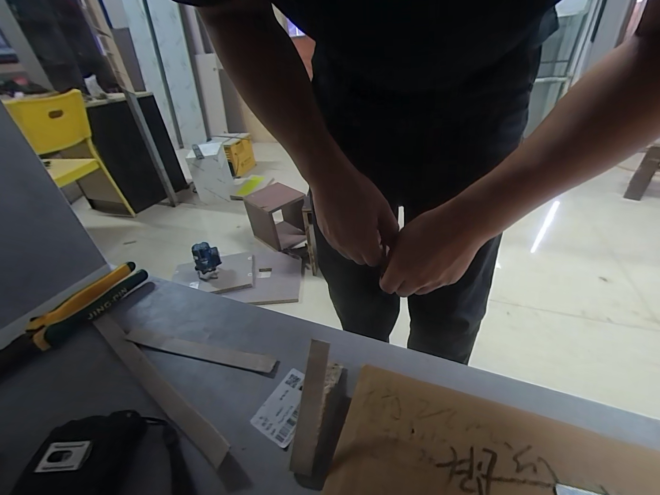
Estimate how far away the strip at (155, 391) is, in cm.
29.2
